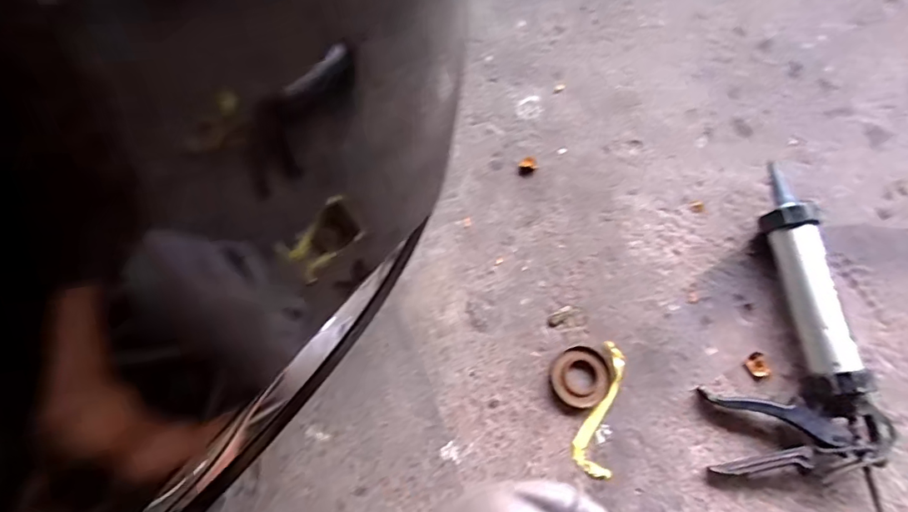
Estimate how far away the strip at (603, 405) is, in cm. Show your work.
Endpoints: (607, 340), (590, 477)
Actual span ≈ 17.4 cm
Span in pixels = √((607 − 590)² + (477 − 340)²) = 138 px
Focal length ≈ 480 px
Depth = focal length × actual span / span in pixels = 480 × 17.4 / 138 = 60.5 cm
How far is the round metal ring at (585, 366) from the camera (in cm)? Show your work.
Endpoints: (579, 345), (579, 410)
Actual span ≈ 8.3 cm
Span in pixels = 410 − 345 = 65 px
Depth = focal length × actual span / span in pixels = 480 × 8.3 / 65 = 61.3 cm
